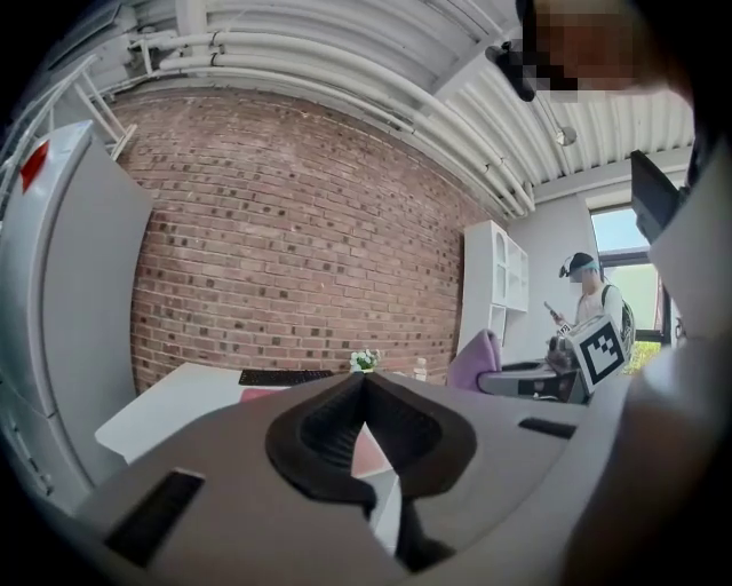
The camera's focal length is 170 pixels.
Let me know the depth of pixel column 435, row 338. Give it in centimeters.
Roughly 126.1 cm.
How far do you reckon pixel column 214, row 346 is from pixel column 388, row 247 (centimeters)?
~111.4 cm
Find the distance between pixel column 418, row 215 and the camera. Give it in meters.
That's 1.209 m.
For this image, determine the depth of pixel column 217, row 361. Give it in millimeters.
654 mm or so.
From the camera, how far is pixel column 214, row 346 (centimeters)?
Somewhere near 65.3 cm.
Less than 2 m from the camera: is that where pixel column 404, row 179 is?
yes
